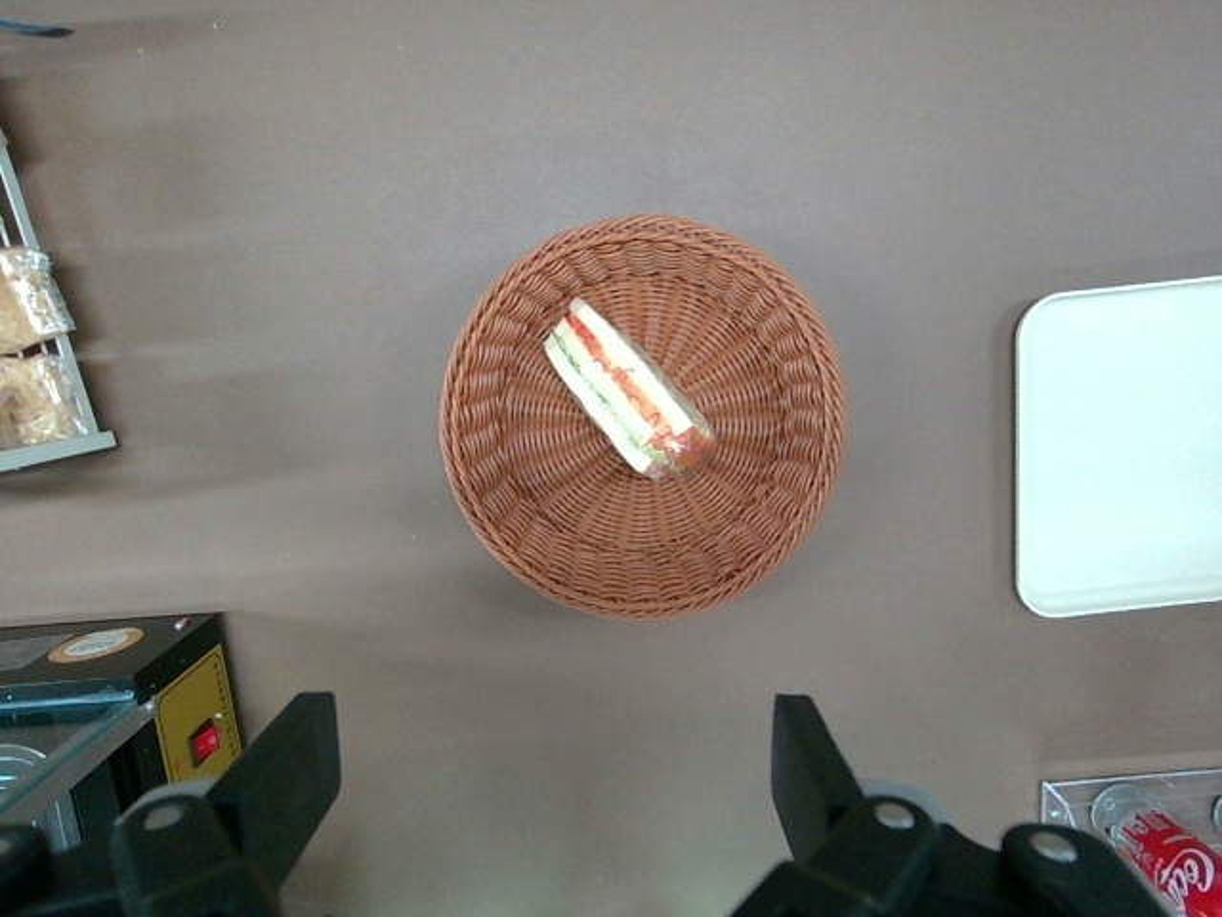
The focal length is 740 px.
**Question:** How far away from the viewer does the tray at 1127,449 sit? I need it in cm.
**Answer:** I'd say 59.4 centimeters.

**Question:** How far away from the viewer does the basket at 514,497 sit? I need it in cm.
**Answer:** I'd say 58.1 centimeters.

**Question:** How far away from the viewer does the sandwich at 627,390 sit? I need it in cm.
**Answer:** I'd say 48.5 centimeters.

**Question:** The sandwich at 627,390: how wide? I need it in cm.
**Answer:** Roughly 5.5 centimeters.

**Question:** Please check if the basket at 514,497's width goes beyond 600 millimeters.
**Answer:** No

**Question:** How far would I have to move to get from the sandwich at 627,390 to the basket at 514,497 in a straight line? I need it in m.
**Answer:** 0.149 meters or so.

